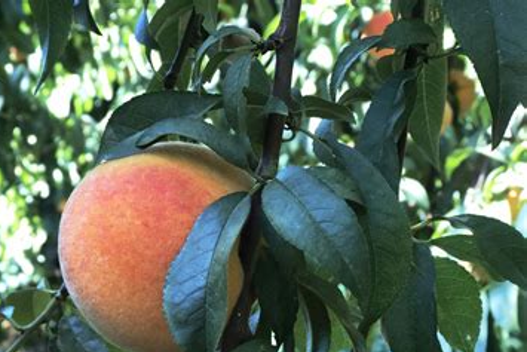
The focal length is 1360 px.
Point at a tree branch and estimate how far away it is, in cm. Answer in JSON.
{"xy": [183, 49], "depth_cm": 57.8}
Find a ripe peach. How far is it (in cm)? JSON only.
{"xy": [140, 239], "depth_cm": 46.8}
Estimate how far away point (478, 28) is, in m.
0.432
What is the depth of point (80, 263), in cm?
48.8
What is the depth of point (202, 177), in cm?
47.8
